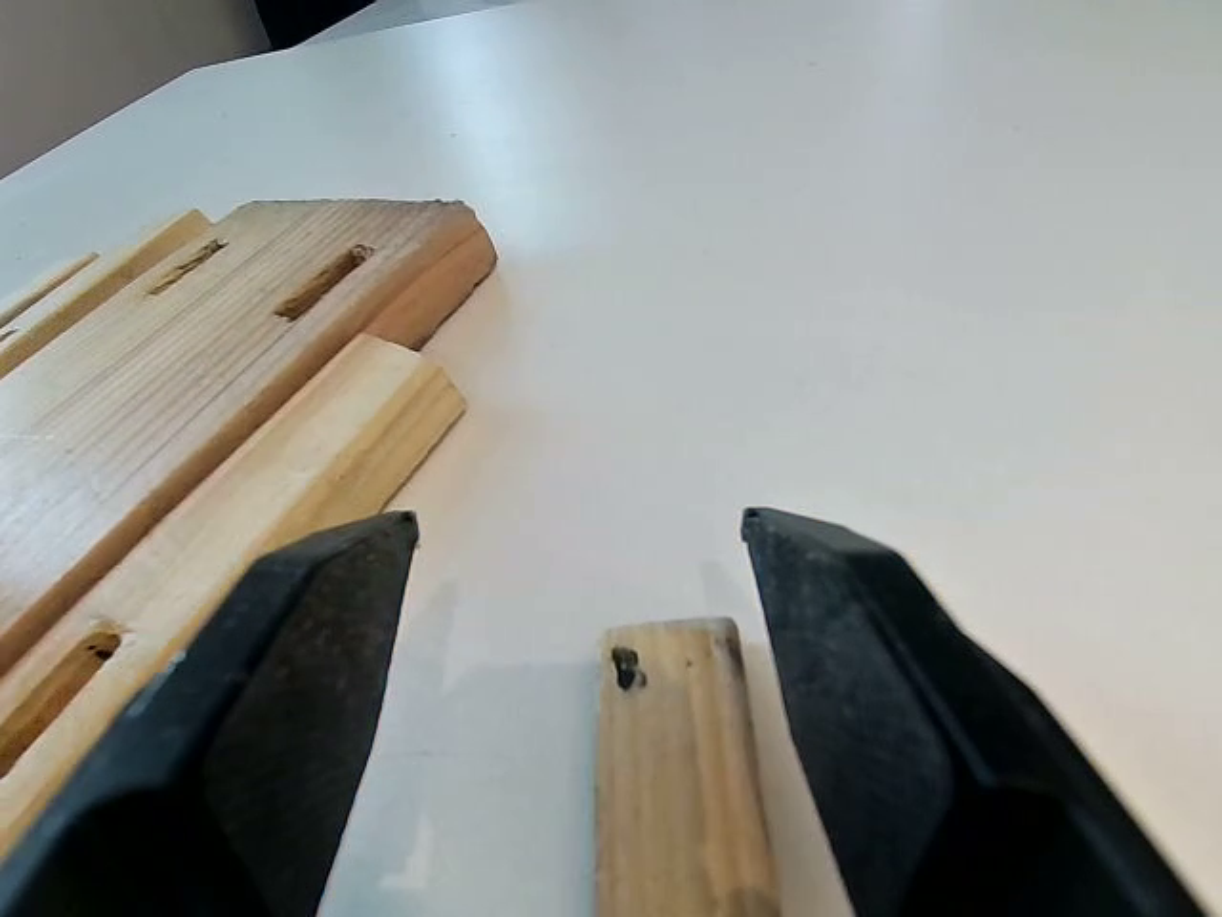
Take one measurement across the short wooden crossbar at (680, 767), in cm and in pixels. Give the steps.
Actual size ~ 2.5 cm
Endpoints: (596, 767), (757, 767)
Apparent size = 757 - 596 = 161 px
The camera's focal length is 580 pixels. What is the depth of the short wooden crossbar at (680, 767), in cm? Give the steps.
Depth = focal length * actual size / apparent size = 580 * 2.5 / 161 = 9.0 cm
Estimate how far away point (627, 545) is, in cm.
12.9
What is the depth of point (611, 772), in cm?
9.2
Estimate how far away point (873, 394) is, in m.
0.139
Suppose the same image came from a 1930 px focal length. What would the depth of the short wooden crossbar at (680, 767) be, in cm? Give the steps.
Depth = focal length * actual size / apparent size = 1930 * 2.5 / 161 = 30.0 cm
